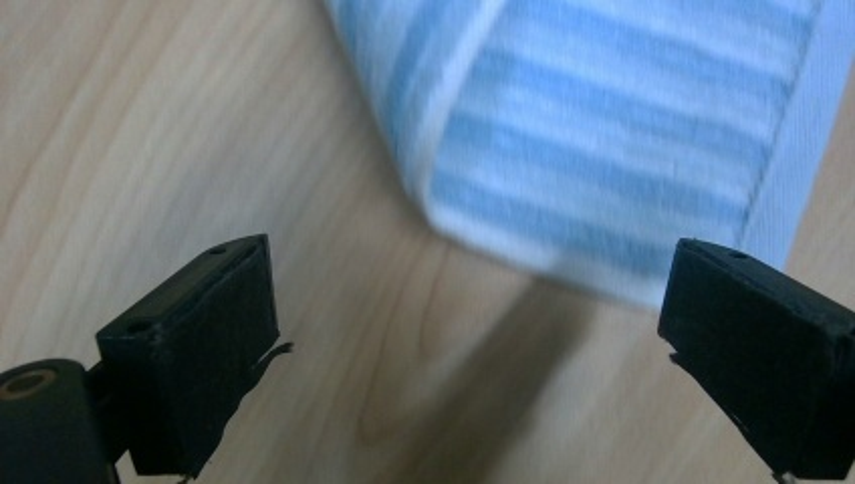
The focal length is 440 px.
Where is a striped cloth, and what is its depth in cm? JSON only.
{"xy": [603, 132], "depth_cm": 12.5}
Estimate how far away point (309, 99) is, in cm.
12.5
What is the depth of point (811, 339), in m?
0.062
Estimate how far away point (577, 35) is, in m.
0.124
